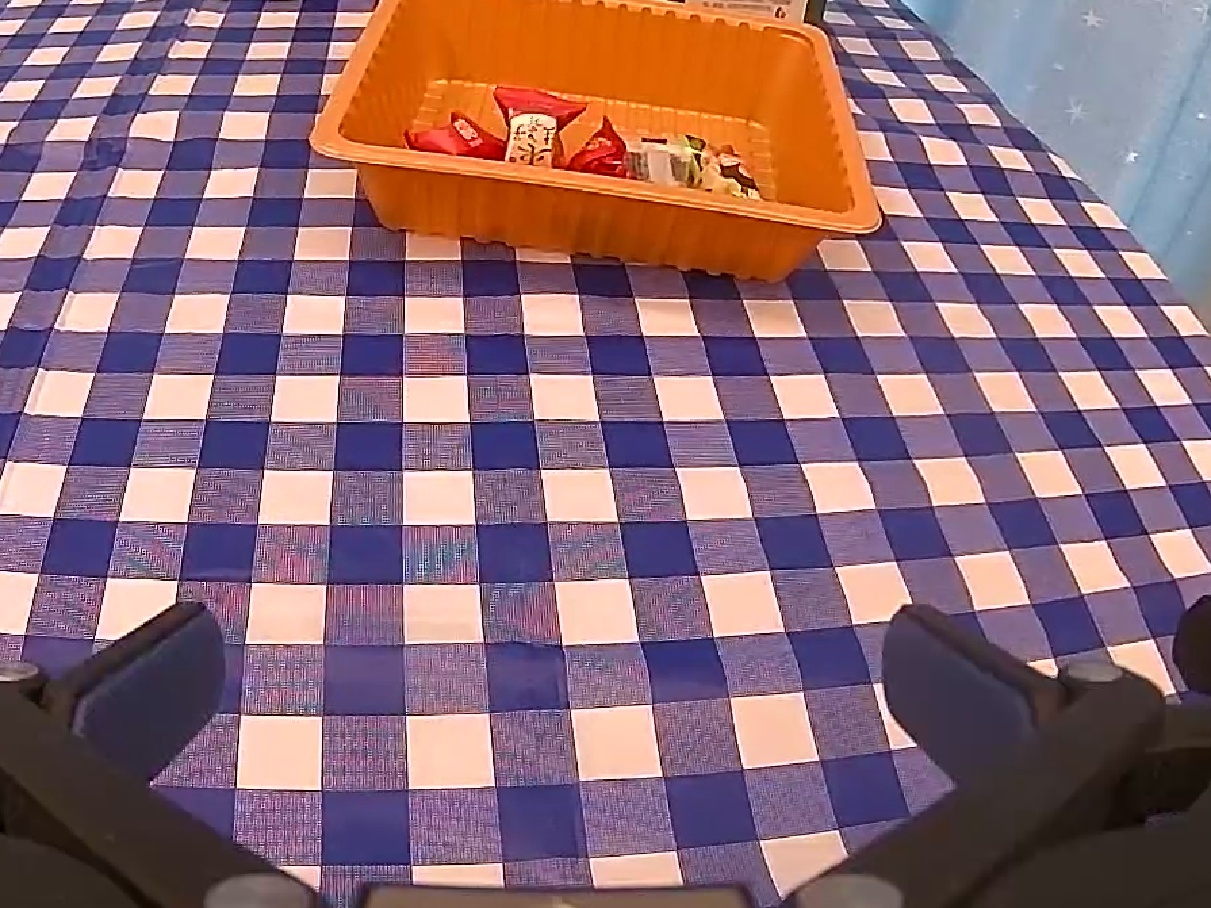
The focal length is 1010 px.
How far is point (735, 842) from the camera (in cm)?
29.8
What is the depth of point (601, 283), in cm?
50.2
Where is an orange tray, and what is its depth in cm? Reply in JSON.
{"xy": [758, 87], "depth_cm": 61.4}
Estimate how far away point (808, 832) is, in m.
0.301
